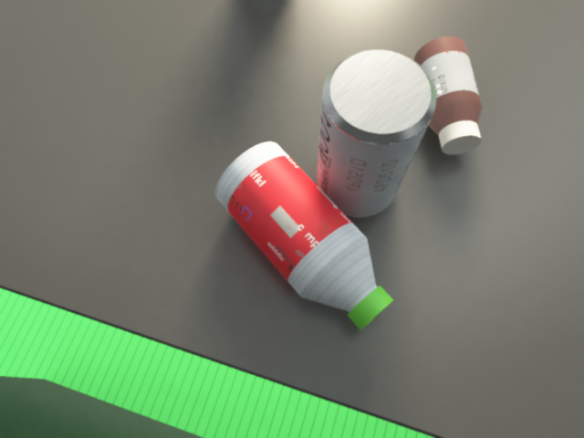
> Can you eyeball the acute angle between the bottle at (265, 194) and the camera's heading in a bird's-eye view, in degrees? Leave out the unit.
37
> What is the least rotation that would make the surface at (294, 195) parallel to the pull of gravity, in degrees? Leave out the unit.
79
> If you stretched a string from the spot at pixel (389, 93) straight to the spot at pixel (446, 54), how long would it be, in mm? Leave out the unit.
141
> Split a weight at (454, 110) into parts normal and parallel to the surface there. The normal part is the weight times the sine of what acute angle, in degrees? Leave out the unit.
57
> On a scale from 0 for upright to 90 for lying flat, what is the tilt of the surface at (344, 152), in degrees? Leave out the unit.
0
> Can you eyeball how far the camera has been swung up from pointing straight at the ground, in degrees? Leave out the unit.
21
